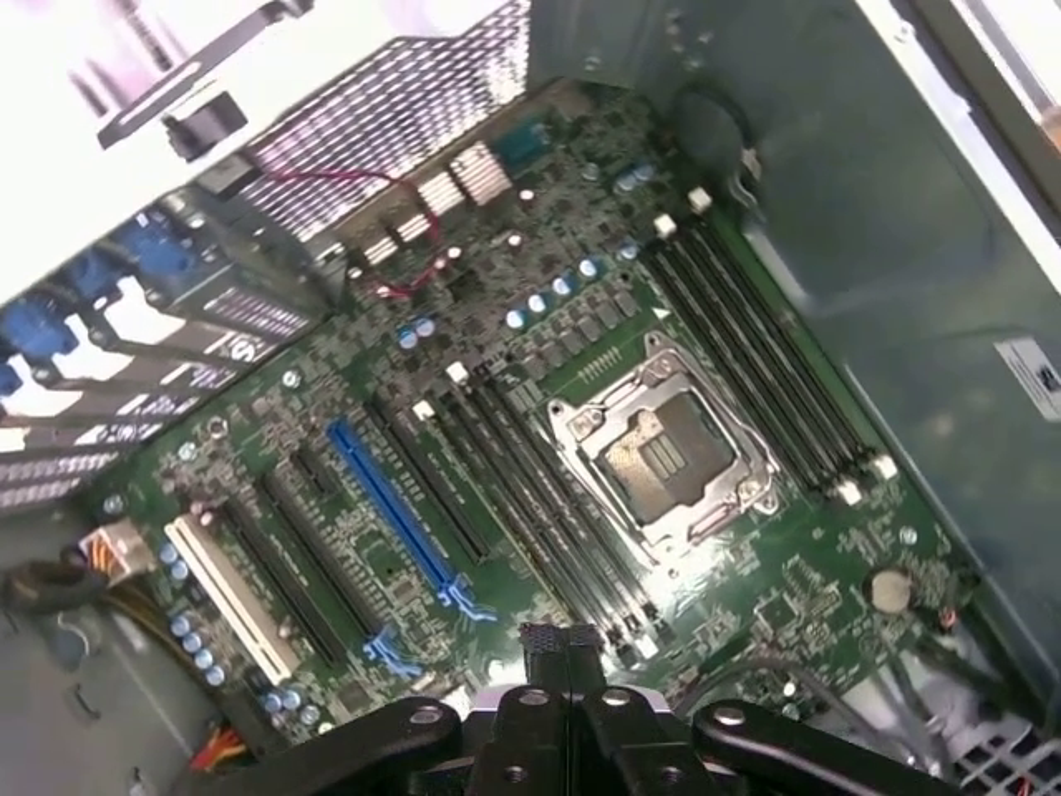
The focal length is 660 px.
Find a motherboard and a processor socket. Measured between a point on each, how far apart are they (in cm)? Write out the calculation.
Motherboard: at (591, 423), depth ≈ 30.7 cm
Processor socket: at (660, 448), depth ≈ 31.2 cm
Gap across the image ≈ 3.6 cm
Depth gap = 31.2 − 30.7 = 0.5 cm
Total distance = √(gap across the image² + depth gap²) = √(3.6² + 0.5²) = 3.6 cm
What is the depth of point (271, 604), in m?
0.31
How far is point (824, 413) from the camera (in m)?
0.32
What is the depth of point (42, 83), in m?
0.31
